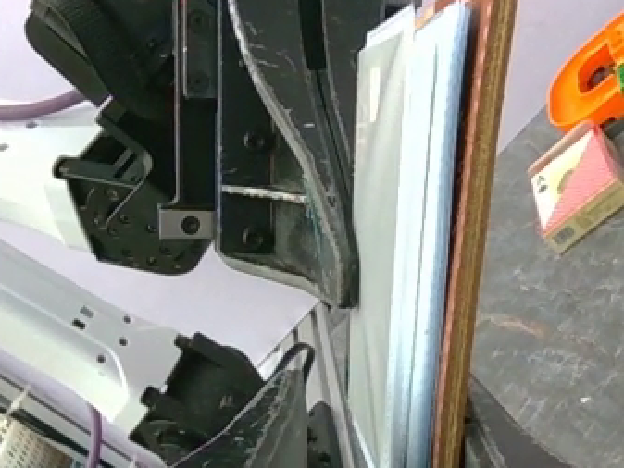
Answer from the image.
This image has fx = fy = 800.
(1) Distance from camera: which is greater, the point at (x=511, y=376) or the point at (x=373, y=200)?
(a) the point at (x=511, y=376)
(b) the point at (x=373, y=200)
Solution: (a) the point at (x=511, y=376)
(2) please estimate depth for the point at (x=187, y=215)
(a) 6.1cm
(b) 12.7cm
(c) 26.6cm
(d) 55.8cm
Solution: (c) 26.6cm
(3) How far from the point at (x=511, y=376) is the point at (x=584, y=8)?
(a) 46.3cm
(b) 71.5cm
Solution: (a) 46.3cm
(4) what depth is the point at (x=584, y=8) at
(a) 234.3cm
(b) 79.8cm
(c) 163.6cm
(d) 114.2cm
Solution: (b) 79.8cm
